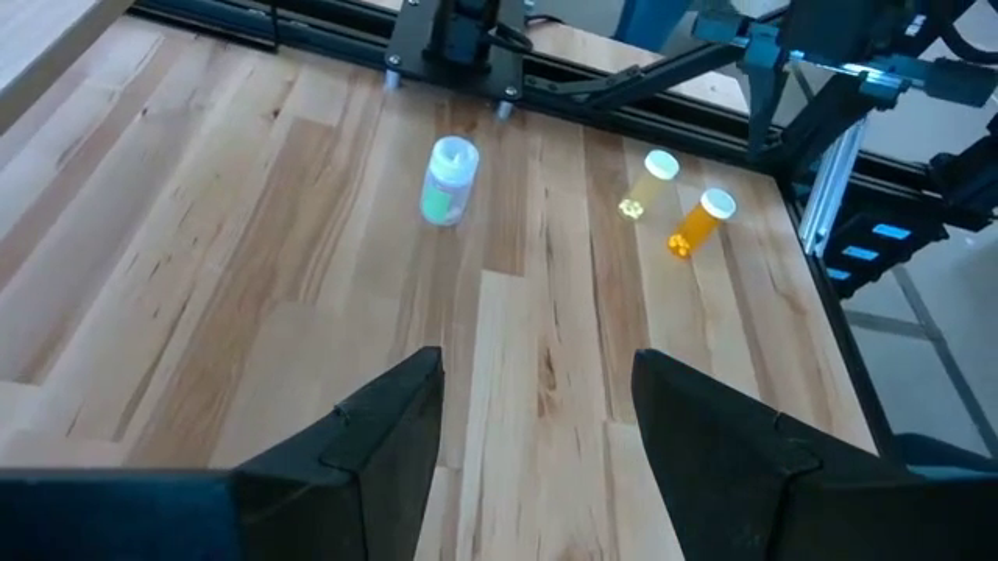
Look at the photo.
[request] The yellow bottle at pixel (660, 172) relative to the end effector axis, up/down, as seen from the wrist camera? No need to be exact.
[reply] 4 mm up
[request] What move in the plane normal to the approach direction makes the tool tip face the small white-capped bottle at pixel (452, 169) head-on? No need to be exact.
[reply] 44 mm to the left; 13 mm up
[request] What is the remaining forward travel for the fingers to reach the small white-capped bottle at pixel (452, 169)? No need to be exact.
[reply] 247 mm
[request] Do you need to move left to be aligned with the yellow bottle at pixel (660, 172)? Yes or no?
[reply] no
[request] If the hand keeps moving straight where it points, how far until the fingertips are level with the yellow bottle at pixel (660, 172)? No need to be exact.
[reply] 303 mm
